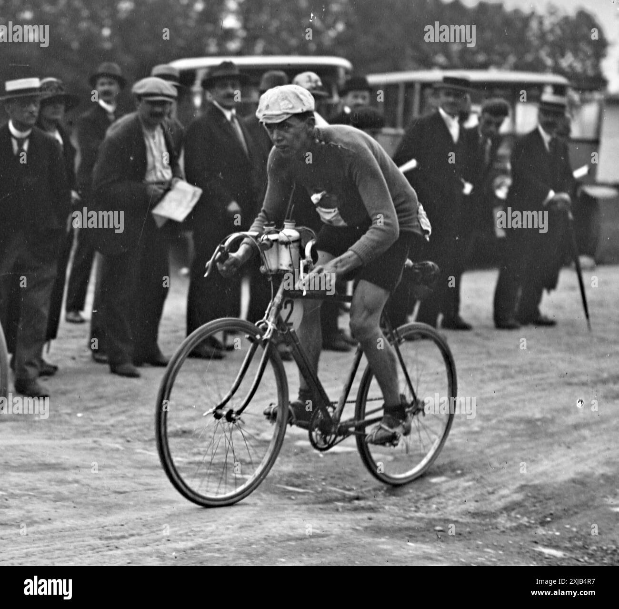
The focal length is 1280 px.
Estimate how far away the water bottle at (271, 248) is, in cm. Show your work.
Edges: (271, 224), (270, 273)
Real span ≈ 21.9 cm
Apparent span = √((271 - 270)² + (273 - 224)²) = 49 px
Depth = focal length × real span / apparent span = 1280 × 21.9 / 49 = 572.1 cm
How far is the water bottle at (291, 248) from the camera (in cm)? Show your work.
Edges: (291, 221), (293, 270)
Real span ≈ 21.8 cm
Apparent span = √((293 - 291)² + (270 - 221)²) = 49 px
Depth = focal length × real span / apparent span = 1280 × 21.8 / 49 = 569.5 cm
